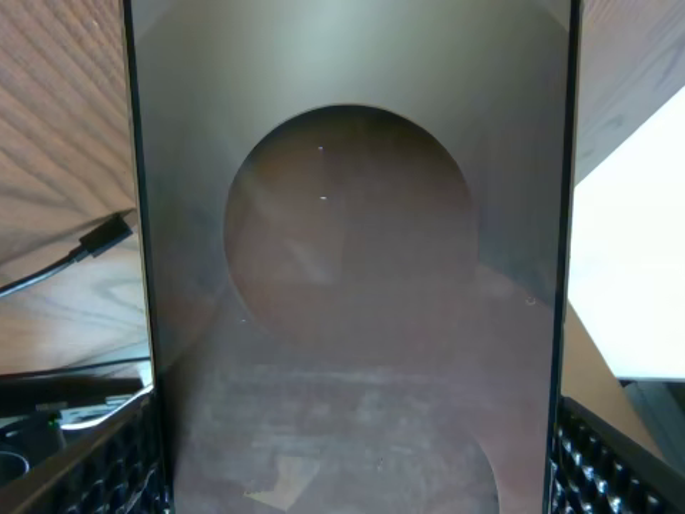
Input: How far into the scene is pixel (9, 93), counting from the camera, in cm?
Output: 15.1 centimetres
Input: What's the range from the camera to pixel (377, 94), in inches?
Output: 3.1 inches
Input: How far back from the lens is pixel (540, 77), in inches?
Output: 2.9 inches
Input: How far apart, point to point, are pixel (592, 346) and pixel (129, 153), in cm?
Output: 102.0 centimetres
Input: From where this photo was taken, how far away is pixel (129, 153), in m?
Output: 0.202 metres
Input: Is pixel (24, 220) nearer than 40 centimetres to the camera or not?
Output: yep
